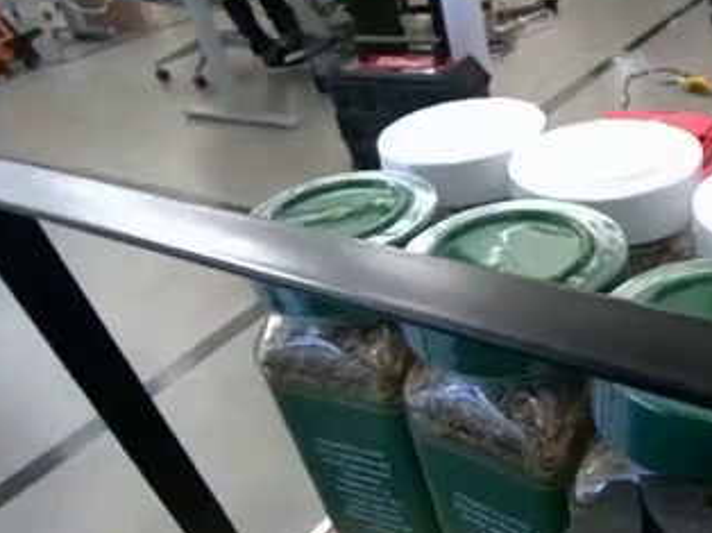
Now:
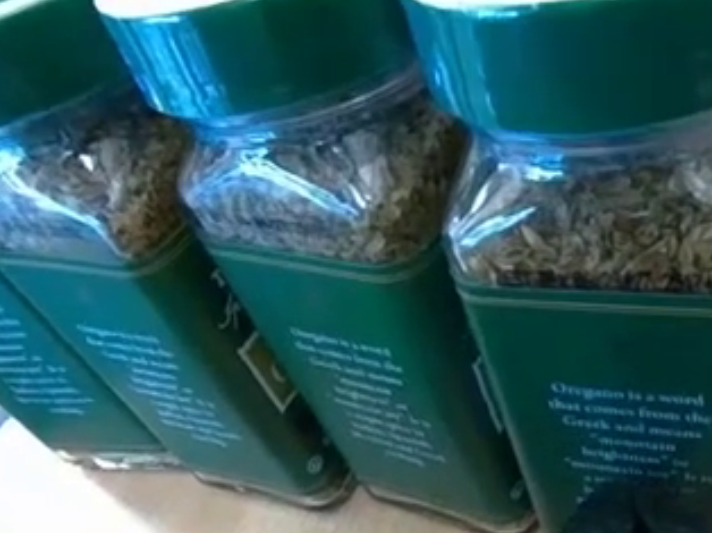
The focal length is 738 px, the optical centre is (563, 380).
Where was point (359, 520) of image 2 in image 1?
out of view
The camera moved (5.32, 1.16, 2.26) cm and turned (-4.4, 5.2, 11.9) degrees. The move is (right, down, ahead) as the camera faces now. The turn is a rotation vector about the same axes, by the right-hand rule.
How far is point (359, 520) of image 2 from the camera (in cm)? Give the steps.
In image 1: out of view, so can't triangulate
Depth ≈ 15.8 cm
